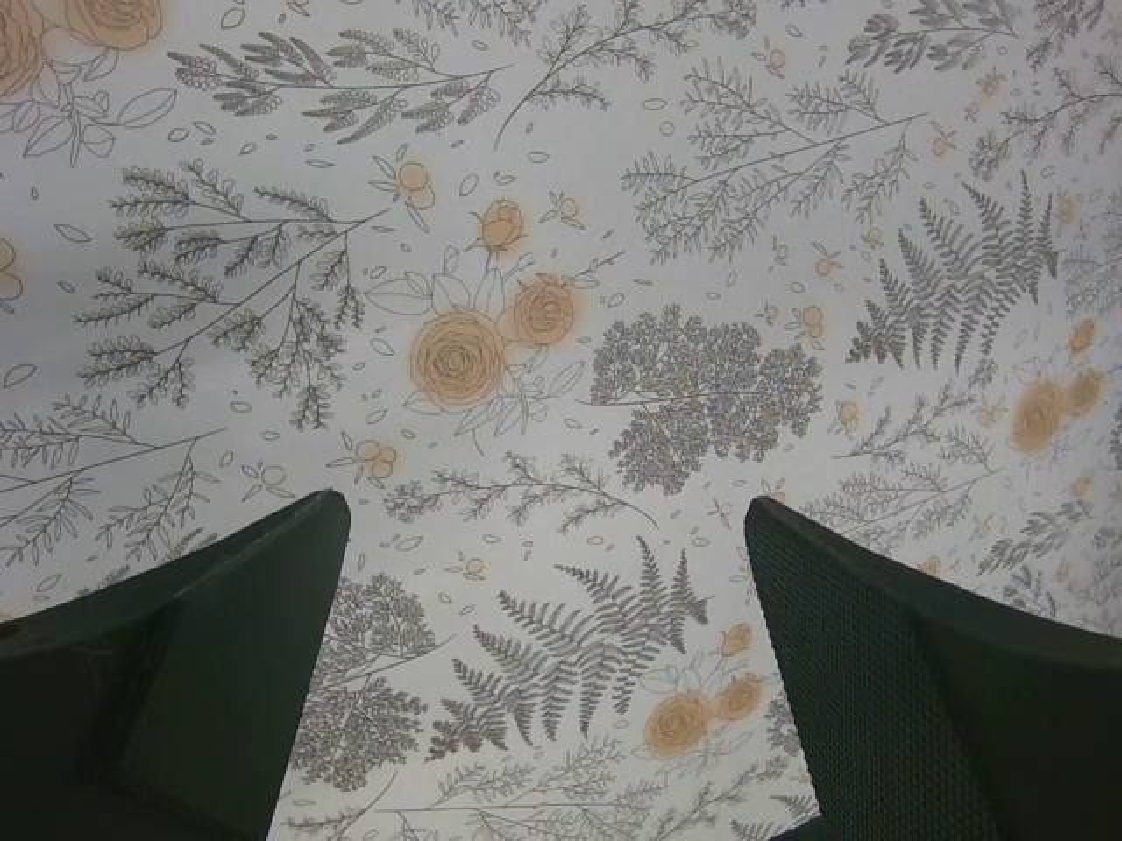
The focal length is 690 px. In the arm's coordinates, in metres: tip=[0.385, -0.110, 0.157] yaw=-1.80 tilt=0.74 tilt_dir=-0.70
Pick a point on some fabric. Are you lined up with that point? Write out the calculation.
Fabric: pixel (554, 279)
Spot straight below the gripper: (410, 397)
Error right in the image: about 0.061 m
Error up in the image: about 0.046 m
Image right, in the arm's axes = (cos(yaw), sin(yaw)) = (cos(-1.80), sin(-1.80)) = (-0.227, -0.974)
Image up, in the arm's axes = (-sin(yaw), cos(yaw)) = (0.974, -0.227)
Move = error right * image right + error up * image up = 0.061 * (-0.227, -0.974) + 0.046 * (0.974, -0.227) = (0.031, -0.070) m
Goal = tip + move = (0.385, -0.110) + (0.031, -0.070) = (0.416, -0.180) m
Length of the move = sqrt(0.031^2 + (-0.070)^2) = 0.077 m
Lined up (within 0.02 m)? 0.077 >= 0.02, so no
